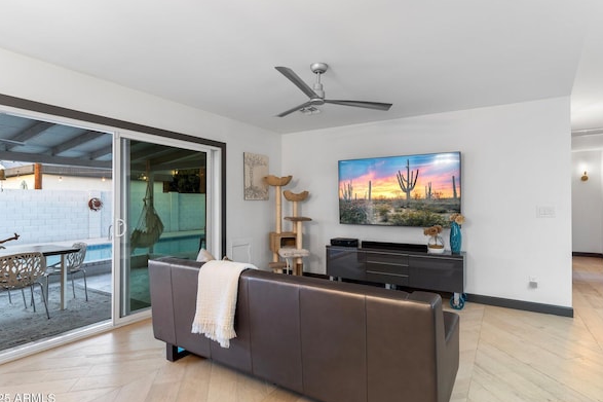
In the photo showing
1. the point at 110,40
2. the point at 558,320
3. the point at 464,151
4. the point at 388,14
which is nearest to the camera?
the point at 388,14

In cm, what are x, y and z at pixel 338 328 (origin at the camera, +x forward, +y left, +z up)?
(163, -19, -65)

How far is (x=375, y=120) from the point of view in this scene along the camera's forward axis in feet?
14.7

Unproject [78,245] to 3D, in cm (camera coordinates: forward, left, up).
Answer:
(434, 296, -59)

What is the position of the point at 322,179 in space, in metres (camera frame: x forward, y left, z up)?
(5.00, -0.33, 0.34)

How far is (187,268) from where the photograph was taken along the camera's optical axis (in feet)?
7.45

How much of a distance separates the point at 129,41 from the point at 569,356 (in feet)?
13.6

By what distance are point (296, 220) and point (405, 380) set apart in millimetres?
3346

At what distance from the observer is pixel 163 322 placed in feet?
8.14

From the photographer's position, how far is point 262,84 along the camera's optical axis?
10.4 feet

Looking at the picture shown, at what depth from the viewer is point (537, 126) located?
3.50 metres

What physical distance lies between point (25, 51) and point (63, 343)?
96.1 inches

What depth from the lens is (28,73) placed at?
2.63 metres

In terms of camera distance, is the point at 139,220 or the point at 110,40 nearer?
the point at 110,40

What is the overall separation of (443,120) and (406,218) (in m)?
1.34

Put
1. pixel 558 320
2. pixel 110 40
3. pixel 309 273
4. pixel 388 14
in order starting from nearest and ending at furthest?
pixel 388 14 < pixel 110 40 < pixel 558 320 < pixel 309 273

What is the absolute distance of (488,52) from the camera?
7.94ft

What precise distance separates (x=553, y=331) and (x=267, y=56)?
141 inches

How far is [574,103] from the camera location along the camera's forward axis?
367cm

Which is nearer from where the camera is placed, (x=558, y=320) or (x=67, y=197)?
(x=558, y=320)

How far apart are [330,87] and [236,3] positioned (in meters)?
1.47

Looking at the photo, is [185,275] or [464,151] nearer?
[185,275]

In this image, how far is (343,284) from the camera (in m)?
1.68
